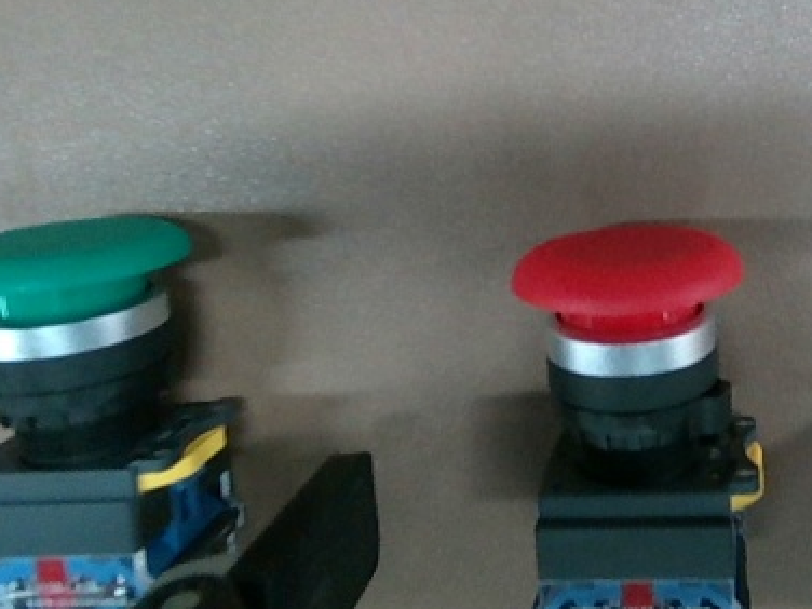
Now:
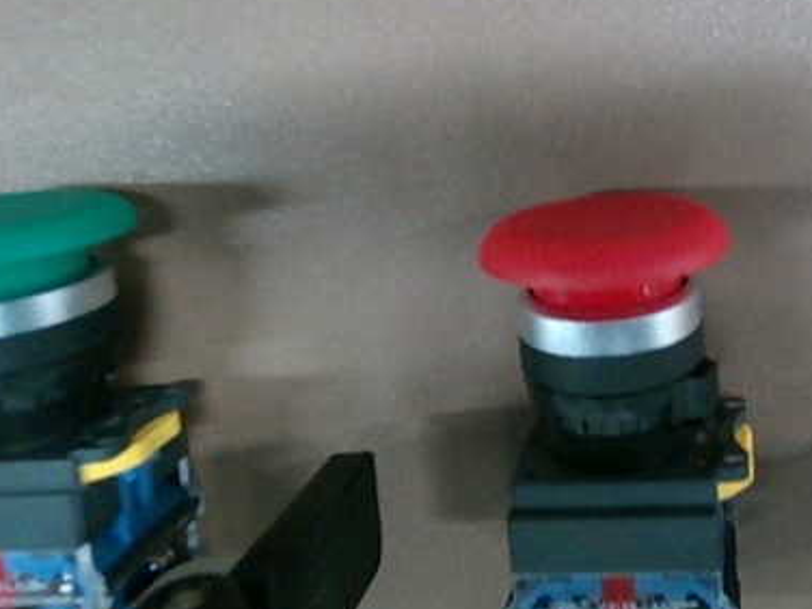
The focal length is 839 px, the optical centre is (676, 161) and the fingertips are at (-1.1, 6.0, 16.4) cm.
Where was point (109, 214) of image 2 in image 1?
[164, 242]
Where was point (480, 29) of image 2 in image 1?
[510, 72]
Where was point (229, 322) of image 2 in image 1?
[271, 343]
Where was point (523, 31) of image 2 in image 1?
[550, 74]
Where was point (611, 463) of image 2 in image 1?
[631, 476]
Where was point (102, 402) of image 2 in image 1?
[153, 417]
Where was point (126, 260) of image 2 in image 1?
[179, 284]
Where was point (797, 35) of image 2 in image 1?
[805, 80]
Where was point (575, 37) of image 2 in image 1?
[598, 80]
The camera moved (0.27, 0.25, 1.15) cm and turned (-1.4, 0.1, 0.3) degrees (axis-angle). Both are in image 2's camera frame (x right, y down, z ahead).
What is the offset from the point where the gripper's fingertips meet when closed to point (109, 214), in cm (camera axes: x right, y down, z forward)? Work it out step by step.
In image 1: (164, 242)
Lens distortion: small
Without the rotation = (164, 242) rotated by (1.4, -0.1, -0.3) degrees = (163, 224)
Shift in x = 163 - 109 = 54 px
Pixels from centre = 163 - 676 = -513 px
Depth = (focal length * move right - pixels from centre * move ahead) / shift = (839 * 0.27 - (-513) * 1.15) / 54 = (226.53 - (-589.95)) / 54 = 816.48 / 54 = 15.1 cm
Right of the camera = (x - centre x) * depth / focal length = (109 - 676) * 15.1 / 839 = -10.2 cm
Down from the camera = (y - centre y) * depth / focal length = (214 - 161) * 15.1 / 839 = 1.0 cm
Offset = (right, down, depth) - fingertips = (-10.2, 1.0, 15.1) - (-1.1, 6.0, 16.4) = (-9.1, -5.0, -1.3) cm
Between the fingers? no
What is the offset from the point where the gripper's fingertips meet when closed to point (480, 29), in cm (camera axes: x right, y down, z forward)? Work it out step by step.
In image 1: (510, 72)
Lens distortion: small
Without the rotation = (510, 72) rotated by (1.4, -0.1, -0.3) degrees = (507, 52)
Shift in x = 507 - 480 = 27 px
Pixels from centre = 507 - 676 = -169 px
Depth = (focal length * move right - pixels from centre * move ahead) / shift = (839 * 0.27 - (-169) * 1.15) / 27 = (226.53 - (-194.35)) / 27 = 420.88 / 27 = 15.6 cm
Right of the camera = (x - centre x) * depth / focal length = (480 - 676) * 15.6 / 839 = -3.6 cm
Down from the camera = (y - centre y) * depth / focal length = (29 - 161) * 15.6 / 839 = -2.5 cm
Offset = (right, down, depth) - fingertips = (-3.6, -2.5, 15.6) - (-1.1, 6.0, 16.4) = (-2.5, -8.5, -0.8) cm
Between the fingers? no
